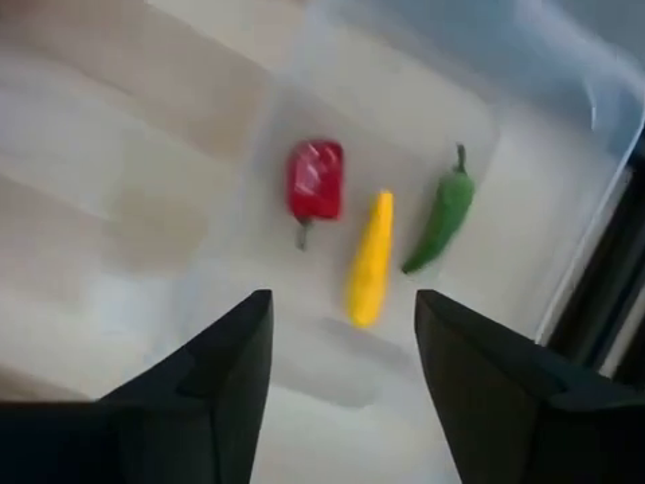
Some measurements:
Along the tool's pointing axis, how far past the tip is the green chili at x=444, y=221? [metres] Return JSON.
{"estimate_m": 0.10}
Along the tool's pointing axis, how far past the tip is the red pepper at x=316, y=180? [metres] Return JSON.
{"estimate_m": 0.09}
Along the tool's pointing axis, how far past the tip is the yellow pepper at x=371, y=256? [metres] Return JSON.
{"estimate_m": 0.09}
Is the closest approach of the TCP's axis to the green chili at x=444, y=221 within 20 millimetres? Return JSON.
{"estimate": false}
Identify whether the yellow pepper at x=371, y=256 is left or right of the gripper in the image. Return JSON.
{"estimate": "right"}
